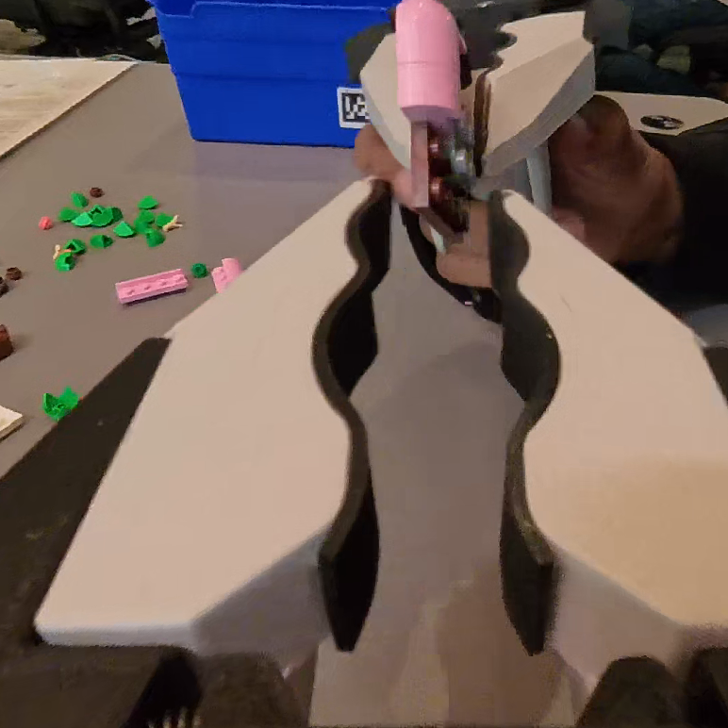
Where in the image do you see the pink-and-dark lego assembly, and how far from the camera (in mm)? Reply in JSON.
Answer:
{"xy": [434, 112], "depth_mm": 140}

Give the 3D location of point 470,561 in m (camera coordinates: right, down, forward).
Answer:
(0.037, 0.062, 0.254)

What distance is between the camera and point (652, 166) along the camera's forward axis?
0.29 metres

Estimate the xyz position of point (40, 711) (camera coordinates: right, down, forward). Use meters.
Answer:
(-0.024, 0.026, 0.065)

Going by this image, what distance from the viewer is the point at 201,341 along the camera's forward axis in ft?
0.32

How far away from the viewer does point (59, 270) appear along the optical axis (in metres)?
0.42

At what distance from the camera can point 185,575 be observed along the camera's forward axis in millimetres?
73

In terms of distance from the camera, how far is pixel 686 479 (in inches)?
2.98

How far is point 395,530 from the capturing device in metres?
0.27

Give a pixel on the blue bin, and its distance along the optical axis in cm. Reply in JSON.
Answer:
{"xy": [273, 54], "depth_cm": 50.6}

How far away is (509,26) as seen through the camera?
0.21 m

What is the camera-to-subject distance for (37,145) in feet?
1.88
